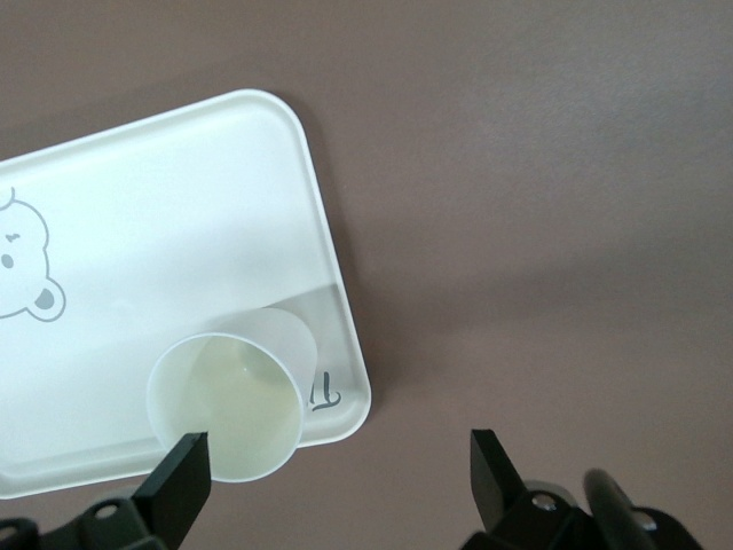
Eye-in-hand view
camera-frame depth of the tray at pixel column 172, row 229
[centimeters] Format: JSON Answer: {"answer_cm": 28.0}
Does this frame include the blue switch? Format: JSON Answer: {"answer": false}
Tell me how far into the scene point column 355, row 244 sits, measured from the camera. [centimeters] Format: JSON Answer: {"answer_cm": 27.2}
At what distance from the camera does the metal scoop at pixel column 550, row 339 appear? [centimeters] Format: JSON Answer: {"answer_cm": null}
